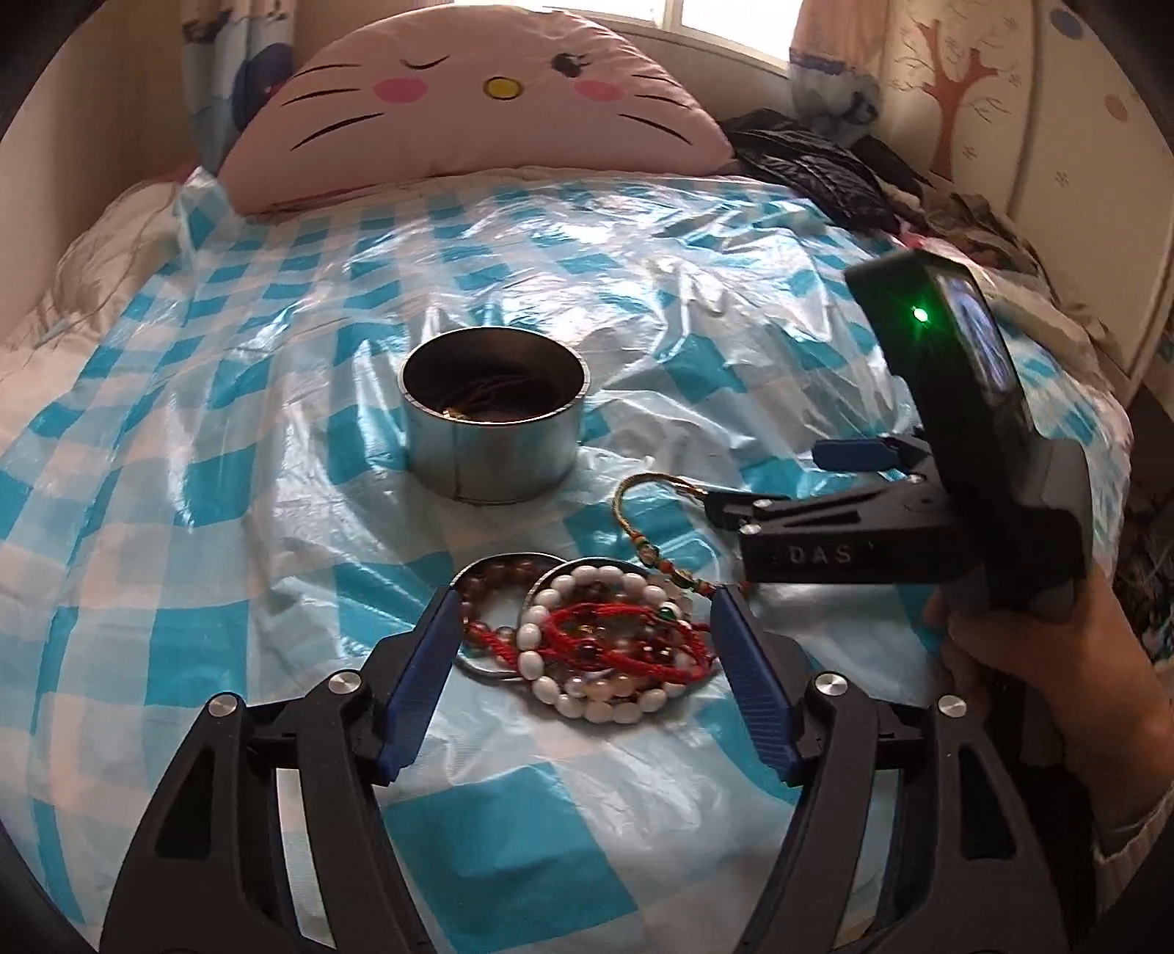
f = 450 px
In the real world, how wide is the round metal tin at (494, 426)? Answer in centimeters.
8.3
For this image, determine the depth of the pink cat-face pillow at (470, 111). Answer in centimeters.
62.5
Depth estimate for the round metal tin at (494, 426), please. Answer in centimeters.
19.2
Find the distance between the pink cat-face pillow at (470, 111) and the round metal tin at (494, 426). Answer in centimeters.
81.6
